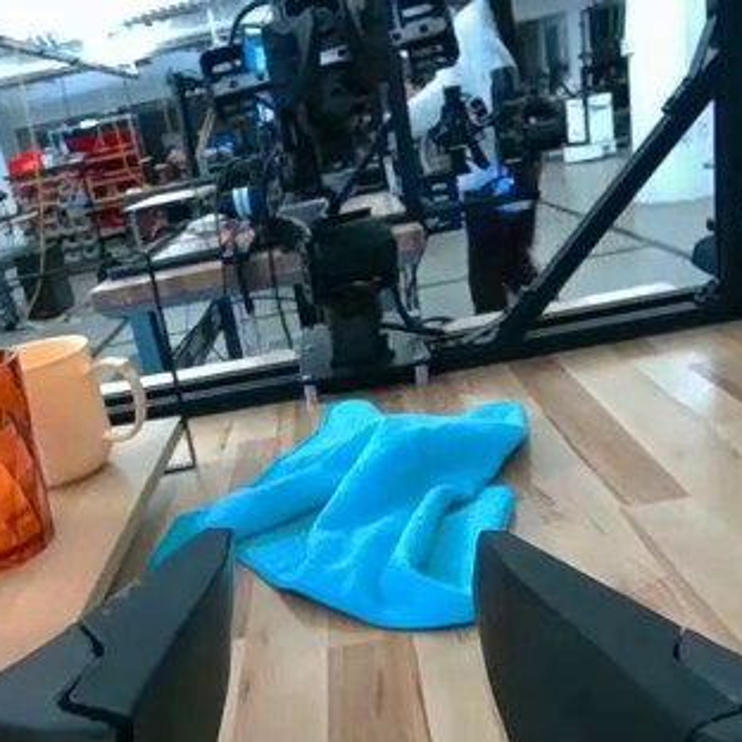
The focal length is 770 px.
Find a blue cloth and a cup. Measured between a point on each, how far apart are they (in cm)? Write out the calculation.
Blue cloth: pixel (357, 522), depth ≈ 47.7 cm
Cup: pixel (72, 436), depth ≈ 53.9 cm
Offset across the image ≈ 20.2 cm
Depth offset = 53.9 − 47.7 = 6.2 cm
Total distance = √(offset across the image² + depth offset²) = √(20.2² + 6.2²) = 21.1 cm
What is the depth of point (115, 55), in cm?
447.4
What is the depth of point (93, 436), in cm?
55.2
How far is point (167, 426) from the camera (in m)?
0.63
